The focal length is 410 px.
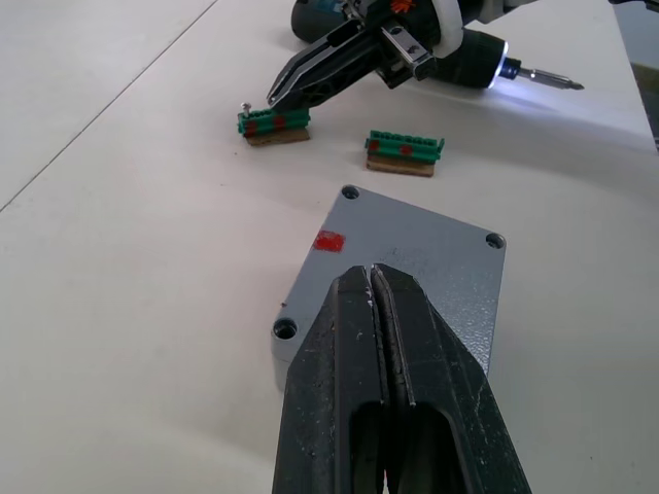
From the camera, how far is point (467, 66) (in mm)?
296

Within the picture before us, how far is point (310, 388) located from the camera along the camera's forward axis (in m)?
0.061

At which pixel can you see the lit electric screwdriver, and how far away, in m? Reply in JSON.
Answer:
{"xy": [485, 64], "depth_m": 0.293}

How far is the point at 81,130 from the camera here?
0.818 feet

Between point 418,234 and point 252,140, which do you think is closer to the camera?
point 418,234

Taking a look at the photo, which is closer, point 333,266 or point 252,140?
point 333,266

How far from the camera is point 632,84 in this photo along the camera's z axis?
1.132 feet

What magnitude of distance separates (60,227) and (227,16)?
241 mm

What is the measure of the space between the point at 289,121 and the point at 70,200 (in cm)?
13.1

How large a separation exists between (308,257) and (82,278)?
11.5 centimetres

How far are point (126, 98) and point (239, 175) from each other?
0.351 ft

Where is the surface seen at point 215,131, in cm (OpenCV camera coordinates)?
(-7.3, -7.4, 25.8)

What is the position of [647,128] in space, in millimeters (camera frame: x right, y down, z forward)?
(244, -91, 307)

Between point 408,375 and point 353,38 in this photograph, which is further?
point 353,38

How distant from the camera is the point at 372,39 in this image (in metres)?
0.225

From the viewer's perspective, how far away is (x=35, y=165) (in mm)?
229

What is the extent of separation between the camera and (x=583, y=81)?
13.31 inches

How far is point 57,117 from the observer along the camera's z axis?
254mm
